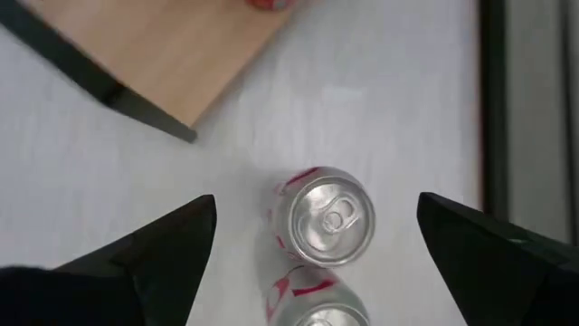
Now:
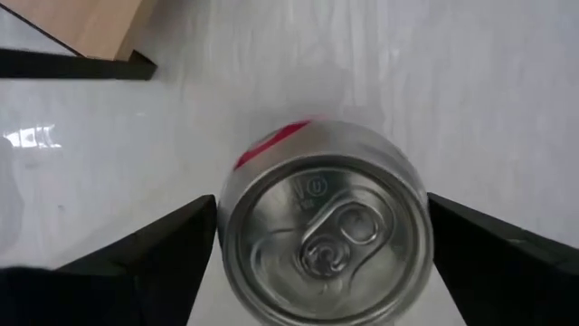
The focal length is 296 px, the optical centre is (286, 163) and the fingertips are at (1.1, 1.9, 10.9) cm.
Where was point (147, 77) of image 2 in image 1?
[190, 142]
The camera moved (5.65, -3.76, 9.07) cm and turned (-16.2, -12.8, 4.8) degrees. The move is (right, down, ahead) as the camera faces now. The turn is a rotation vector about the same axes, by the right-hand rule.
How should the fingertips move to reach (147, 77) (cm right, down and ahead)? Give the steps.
Match in image 1: (190, 142)
Lens distortion: small
Without the rotation = (190, 142) rotated by (16.2, 12.8, -4.8) degrees = (251, 62)
Parallax in x = 251 - 147 = 104 px
Pixels from centre = 251 - 286 = -35 px
Depth = (focal length * move right - pixels from centre * move ahead) / parallax = (296 * 5.65 - (-35) * 9.07) / 104 = (1672.4 - (-317.45)) / 104 = 1989.85 / 104 = 19.1 cm
Right of the camera = (x - centre x) * depth / focal length = (147 - 286) * 19.1 / 296 = -9.0 cm
Down from the camera = (y - centre y) * depth / focal length = (77 - 163) * 19.1 / 296 = -5.5 cm
Offset = (right, down, depth) - fingertips = (-9.0, -5.5, 19.1) - (1.1, 1.9, 10.9) = (-10.1, -7.4, 8.2) cm
Between the fingers? no
